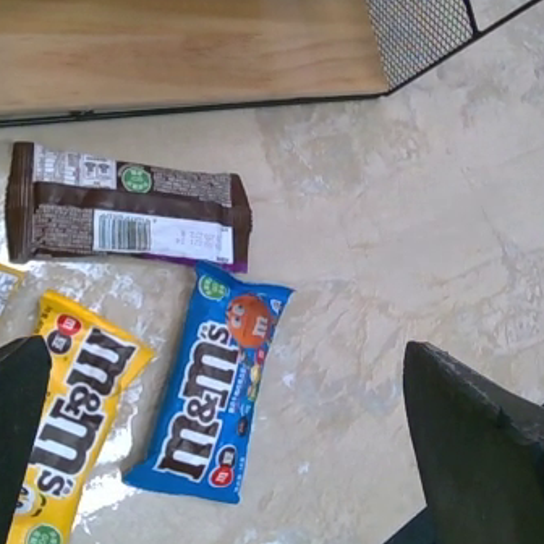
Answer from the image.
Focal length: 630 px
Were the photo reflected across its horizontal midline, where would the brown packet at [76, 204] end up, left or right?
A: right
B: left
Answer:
B
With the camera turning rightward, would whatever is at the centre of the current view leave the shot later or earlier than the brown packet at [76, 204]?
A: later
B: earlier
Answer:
A
